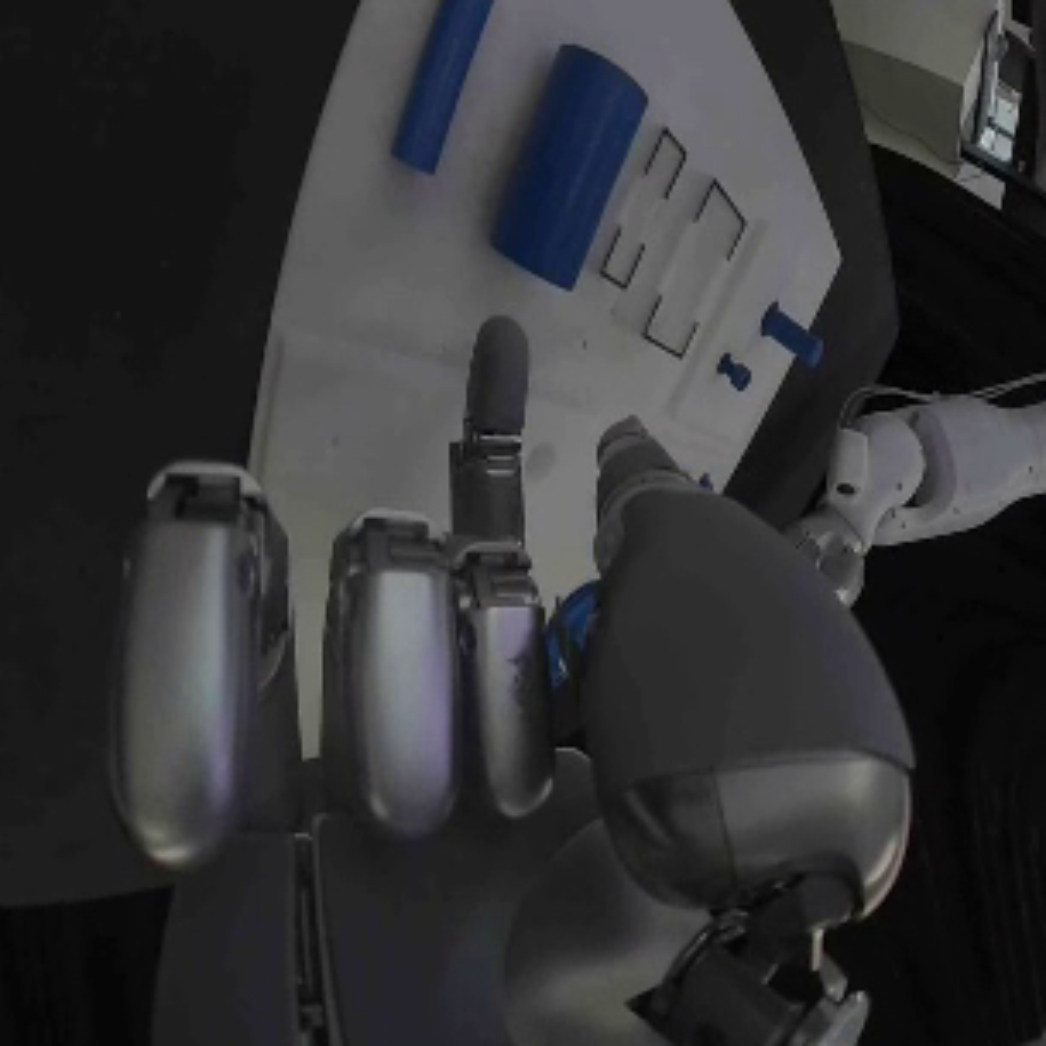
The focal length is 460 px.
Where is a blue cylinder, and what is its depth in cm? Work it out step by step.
Location: (584, 128)
Endpoints: (530, 268), (607, 63)
Size in the image = √((607 - 530)² + (268 - 63)²) = 219 px
Physical size ≈ 5.8 cm
Depth = focal length × physical size / size in the image = 460 × 5.8 / 219 = 12.2 cm
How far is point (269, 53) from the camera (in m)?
0.09
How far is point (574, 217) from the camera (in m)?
0.14
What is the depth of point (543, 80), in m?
0.14
